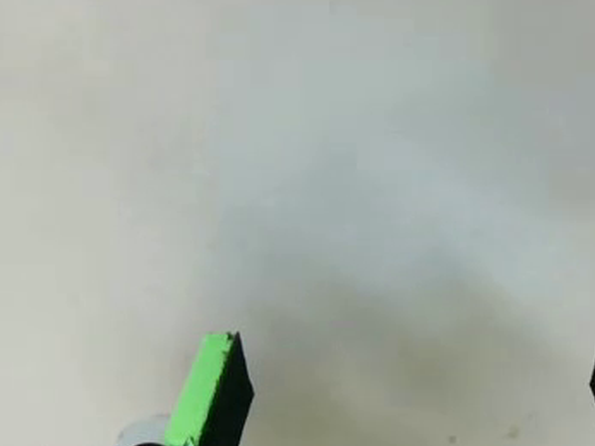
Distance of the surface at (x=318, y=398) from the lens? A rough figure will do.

25 cm

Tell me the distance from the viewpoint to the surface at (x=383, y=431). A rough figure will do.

25 cm

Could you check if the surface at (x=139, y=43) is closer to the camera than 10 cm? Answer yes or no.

No

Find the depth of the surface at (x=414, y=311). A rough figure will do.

25 cm

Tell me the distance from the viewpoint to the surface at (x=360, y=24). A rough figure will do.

25 cm

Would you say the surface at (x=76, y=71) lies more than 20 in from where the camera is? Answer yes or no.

No

